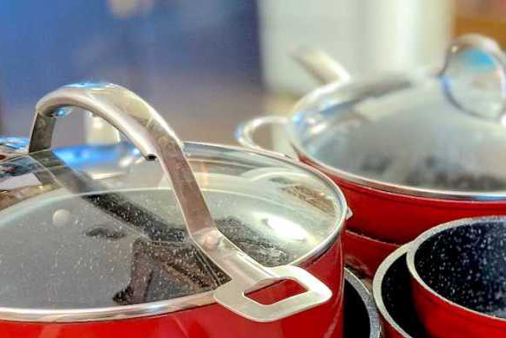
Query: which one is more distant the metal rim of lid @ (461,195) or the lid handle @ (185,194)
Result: metal rim of lid
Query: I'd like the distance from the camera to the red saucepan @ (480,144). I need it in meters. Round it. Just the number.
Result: 1.02
